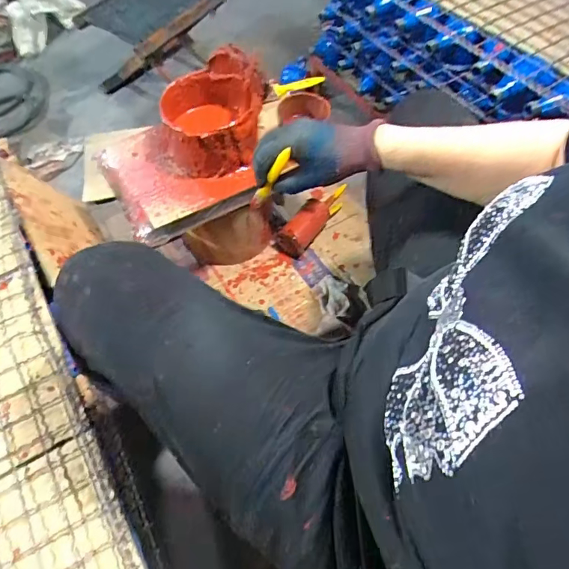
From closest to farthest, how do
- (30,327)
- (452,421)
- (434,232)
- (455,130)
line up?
1. (452,421)
2. (455,130)
3. (434,232)
4. (30,327)

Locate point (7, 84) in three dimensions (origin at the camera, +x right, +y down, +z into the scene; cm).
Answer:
(-83.8, -60.2, 136.0)

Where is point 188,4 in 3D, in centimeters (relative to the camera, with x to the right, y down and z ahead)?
(-29.4, -85.8, 137.8)

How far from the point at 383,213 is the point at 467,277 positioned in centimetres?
36.8

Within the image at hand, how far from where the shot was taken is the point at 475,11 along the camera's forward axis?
79.8 centimetres

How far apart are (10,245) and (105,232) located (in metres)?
0.364

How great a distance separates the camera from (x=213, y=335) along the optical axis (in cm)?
43.6

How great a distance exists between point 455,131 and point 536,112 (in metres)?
0.326

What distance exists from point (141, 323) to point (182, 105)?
1.838ft

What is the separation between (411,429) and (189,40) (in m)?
1.391

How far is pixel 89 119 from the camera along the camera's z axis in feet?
4.387

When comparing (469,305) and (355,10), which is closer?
(469,305)

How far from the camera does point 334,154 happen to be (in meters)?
0.503

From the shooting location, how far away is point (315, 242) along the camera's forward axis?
1017 millimetres

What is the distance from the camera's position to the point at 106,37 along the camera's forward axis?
45.19 inches

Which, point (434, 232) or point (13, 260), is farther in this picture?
point (13, 260)

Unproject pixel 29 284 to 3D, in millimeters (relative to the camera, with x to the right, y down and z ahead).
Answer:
(-369, 1, 652)

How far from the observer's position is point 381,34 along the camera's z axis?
931 mm

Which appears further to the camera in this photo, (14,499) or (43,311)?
(43,311)

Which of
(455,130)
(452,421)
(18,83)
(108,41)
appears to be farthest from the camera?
(18,83)

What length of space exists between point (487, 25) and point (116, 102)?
1074 millimetres

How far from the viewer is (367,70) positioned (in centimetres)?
104.7

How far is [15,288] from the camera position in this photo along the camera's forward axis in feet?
2.132
